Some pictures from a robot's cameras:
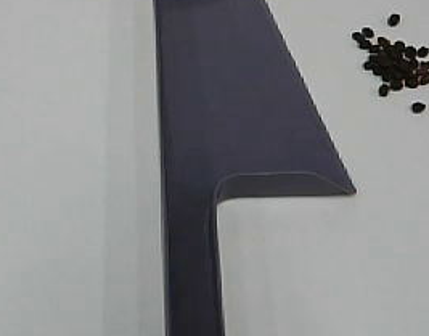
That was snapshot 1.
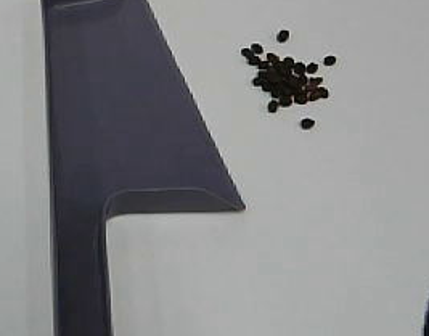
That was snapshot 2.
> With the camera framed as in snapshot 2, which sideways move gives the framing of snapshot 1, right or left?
left
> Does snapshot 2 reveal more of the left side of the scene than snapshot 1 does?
no
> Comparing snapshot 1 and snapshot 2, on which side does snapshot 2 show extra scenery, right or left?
right
